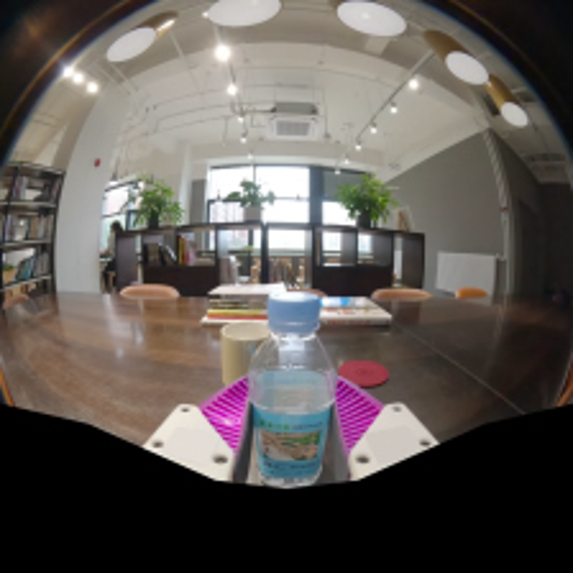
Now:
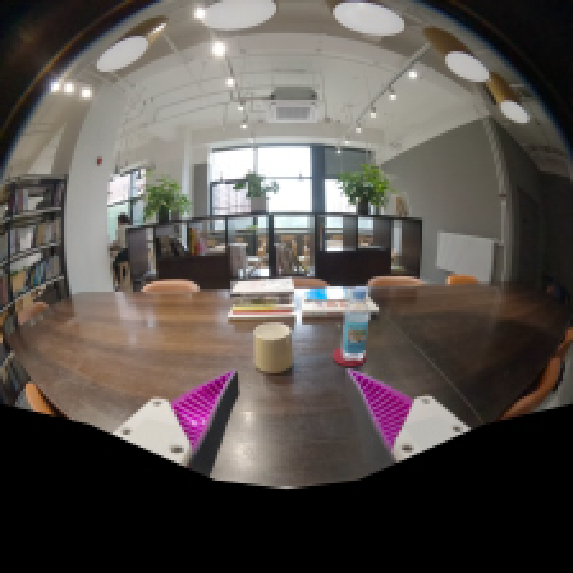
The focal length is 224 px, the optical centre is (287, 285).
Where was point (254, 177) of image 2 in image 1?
[251, 186]
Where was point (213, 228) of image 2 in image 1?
[208, 246]
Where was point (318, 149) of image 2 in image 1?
[316, 170]
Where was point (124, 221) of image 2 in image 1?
[116, 228]
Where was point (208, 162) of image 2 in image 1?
[206, 179]
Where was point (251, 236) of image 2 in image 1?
[246, 257]
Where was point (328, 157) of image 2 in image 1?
[327, 179]
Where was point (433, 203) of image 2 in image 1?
[432, 223]
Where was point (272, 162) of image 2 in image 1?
[270, 182]
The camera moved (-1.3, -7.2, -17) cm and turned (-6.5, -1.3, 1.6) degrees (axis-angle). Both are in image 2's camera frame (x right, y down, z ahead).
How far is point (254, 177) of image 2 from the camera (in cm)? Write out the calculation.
Same point in image 1: (251, 186)
Lens distortion: too large to triangulate
Depth by eye ≈ 187.1 cm
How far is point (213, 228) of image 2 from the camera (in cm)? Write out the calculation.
Same point in image 1: (208, 246)
Lens distortion: small
Without the rotation = (208, 246) rotated by (6.5, 1.3, -1.6) degrees = (210, 222)
Shift in y = 222 - 228 = -6 px, too small to triangulate
Depth by eye ≈ 618.6 cm
